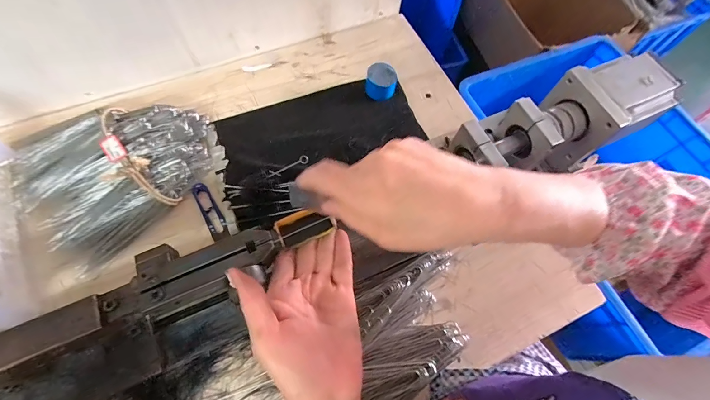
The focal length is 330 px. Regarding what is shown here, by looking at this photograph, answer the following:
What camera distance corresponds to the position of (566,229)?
0.211m

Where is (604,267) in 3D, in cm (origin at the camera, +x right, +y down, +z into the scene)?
(17.4, 4.7, 23.1)

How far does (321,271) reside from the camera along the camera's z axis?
0.298 meters

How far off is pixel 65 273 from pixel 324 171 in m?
0.423

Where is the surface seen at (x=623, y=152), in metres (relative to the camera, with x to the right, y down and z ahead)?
(0.672, -0.119, 0.831)

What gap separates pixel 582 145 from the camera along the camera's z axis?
383 mm

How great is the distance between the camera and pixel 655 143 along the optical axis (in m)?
0.752

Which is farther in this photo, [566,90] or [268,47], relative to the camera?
[268,47]

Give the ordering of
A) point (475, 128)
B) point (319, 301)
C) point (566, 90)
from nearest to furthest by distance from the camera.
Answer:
point (319, 301) < point (475, 128) < point (566, 90)

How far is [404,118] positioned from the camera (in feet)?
1.778

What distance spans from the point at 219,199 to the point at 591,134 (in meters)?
0.474

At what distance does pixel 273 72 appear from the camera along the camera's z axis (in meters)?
0.573

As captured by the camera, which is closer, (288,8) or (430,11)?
(288,8)

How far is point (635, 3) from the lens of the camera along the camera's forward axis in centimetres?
147.1

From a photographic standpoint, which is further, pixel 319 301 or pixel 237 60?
pixel 237 60

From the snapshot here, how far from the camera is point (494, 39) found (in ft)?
4.261

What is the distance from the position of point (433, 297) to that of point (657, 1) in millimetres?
1770

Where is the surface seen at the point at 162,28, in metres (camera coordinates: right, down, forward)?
(-0.283, -0.252, 0.488)

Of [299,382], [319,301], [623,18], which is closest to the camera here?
[299,382]

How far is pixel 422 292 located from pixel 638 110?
317 millimetres

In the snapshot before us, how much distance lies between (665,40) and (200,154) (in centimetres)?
207.9

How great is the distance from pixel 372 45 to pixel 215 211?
1.332ft

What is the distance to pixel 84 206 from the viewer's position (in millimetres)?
439
